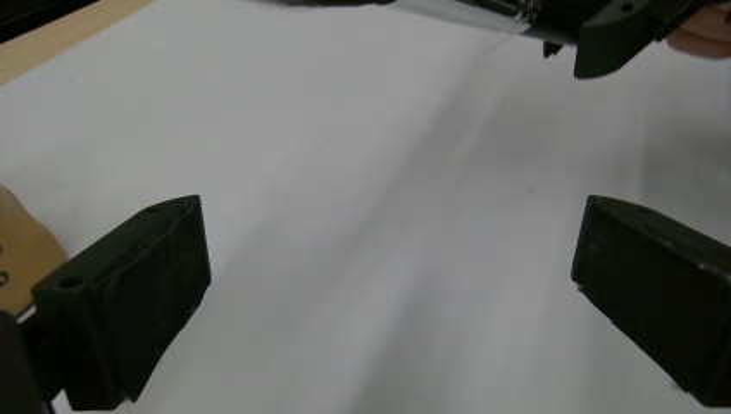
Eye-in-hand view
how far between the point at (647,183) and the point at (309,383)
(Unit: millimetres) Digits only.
249
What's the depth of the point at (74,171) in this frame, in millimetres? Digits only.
232
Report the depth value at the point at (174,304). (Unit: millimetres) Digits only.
76
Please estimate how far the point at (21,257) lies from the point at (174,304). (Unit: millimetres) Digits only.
148
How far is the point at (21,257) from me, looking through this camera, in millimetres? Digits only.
167
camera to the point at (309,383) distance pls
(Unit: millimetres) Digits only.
166
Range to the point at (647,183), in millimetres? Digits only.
250
